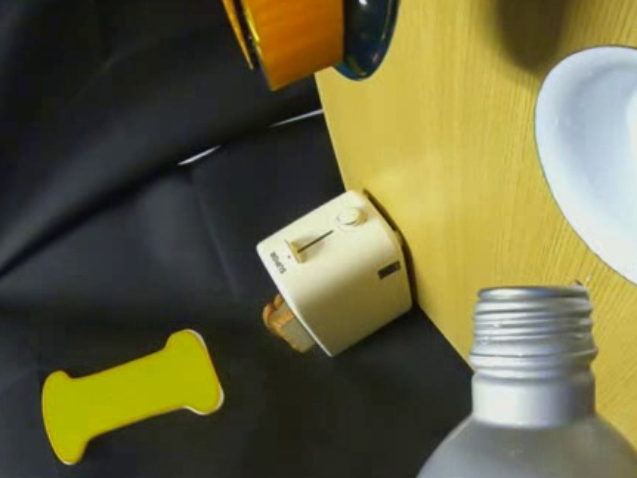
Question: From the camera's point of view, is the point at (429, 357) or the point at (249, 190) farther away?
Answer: the point at (249, 190)

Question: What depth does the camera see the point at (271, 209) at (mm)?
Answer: 931 mm

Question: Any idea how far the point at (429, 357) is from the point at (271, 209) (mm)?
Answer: 458 mm

